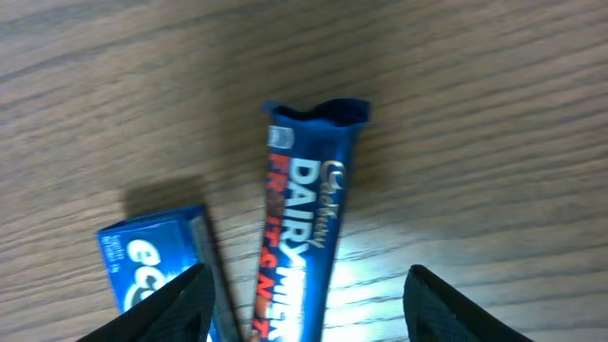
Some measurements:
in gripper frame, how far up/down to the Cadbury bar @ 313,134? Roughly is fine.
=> 4 centimetres up.
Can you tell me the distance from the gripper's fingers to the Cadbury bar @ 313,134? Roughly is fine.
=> About 5 centimetres.
